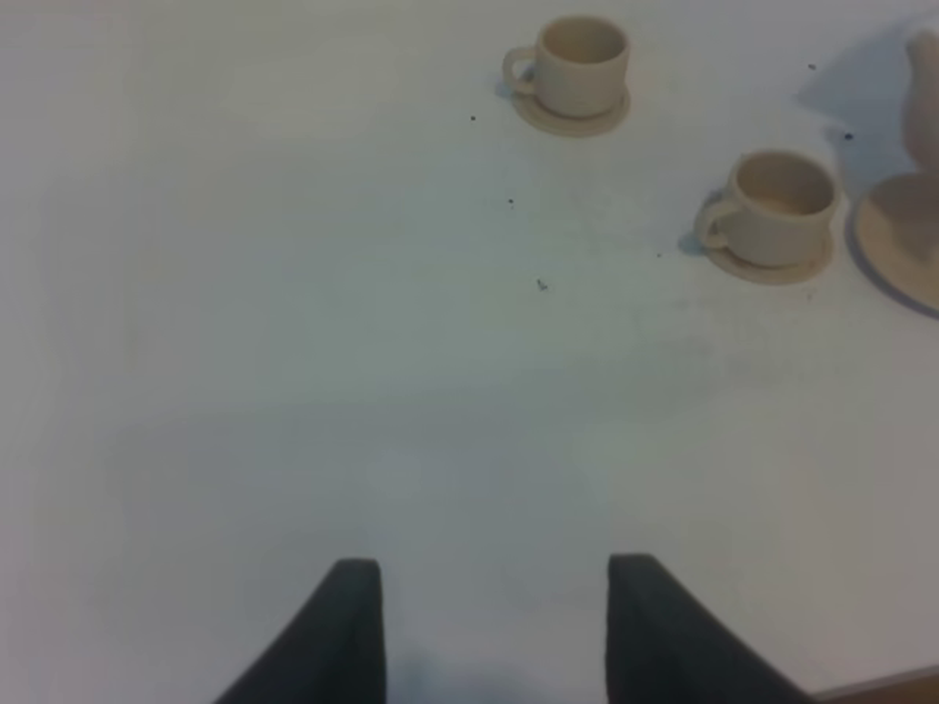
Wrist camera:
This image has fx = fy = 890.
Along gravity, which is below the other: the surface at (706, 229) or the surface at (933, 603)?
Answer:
the surface at (933, 603)
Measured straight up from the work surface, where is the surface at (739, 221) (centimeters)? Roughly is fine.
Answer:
3 centimetres
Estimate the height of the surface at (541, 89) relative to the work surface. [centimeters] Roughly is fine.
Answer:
2 centimetres
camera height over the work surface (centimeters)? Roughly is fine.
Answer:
33 centimetres
